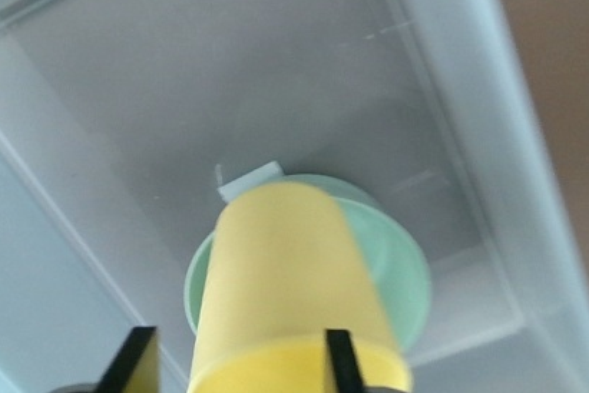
Operator: tool tip to the bowl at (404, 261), distance please
Robot: Roughly 14.9 centimetres.
Operator: From the gripper's perspective, how far above or below its aim is the cup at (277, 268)?
Robot: 1.0 centimetres up.
Operator: What's the approach distance from the fingertips to the cup?
Robot: Roughly 5.3 centimetres.
Operator: Operator check: the cup left or right of TCP?
Robot: Right.
